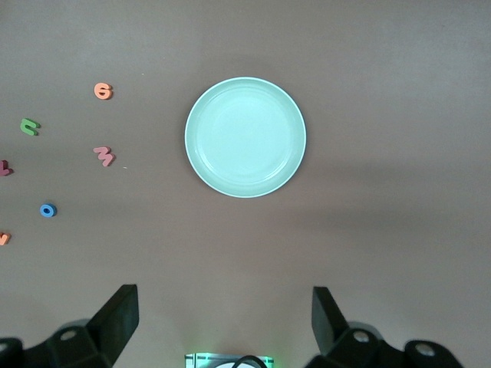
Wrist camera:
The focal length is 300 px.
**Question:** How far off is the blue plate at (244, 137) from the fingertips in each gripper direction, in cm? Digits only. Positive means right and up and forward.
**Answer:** 0.9, 10.0, 35.6

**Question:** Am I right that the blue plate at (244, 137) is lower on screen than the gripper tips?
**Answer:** no

